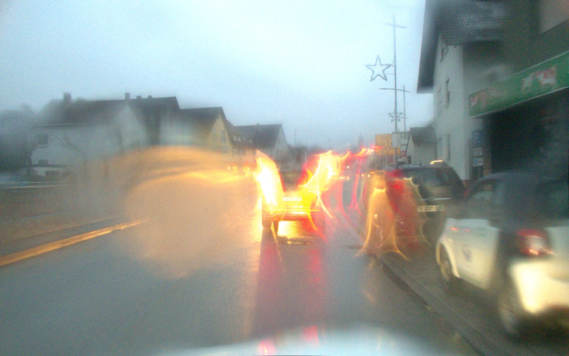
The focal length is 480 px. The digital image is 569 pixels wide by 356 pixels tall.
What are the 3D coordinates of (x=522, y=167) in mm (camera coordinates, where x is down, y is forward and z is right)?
(-188, 12896, 6277)

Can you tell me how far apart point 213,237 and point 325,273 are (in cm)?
491

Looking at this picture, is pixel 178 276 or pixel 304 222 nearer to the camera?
pixel 178 276

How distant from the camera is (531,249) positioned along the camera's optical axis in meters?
4.16

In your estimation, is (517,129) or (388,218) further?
(517,129)

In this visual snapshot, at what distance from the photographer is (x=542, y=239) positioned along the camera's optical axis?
4194 mm

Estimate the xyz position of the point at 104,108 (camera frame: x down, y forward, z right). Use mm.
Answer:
(-7397, 56058, -21651)

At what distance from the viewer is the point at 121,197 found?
15934 millimetres

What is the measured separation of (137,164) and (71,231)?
169ft

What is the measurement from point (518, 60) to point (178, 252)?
32.7ft

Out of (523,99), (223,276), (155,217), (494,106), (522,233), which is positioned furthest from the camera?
(155,217)

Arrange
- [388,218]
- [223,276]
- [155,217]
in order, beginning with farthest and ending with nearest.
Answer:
[155,217] → [388,218] → [223,276]

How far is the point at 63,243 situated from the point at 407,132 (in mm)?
28905

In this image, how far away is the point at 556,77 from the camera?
31.0 ft

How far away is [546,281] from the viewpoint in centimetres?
405

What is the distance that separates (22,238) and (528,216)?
940cm

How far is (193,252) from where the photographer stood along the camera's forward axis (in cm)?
933

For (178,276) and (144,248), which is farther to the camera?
(144,248)

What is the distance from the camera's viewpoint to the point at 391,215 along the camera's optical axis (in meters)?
9.17

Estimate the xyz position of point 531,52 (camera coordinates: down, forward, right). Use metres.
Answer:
(-3.00, 12.23, 6.20)

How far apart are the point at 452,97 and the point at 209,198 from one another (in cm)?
1406

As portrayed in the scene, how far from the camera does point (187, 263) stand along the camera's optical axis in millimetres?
8191

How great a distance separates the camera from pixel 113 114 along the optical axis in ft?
178
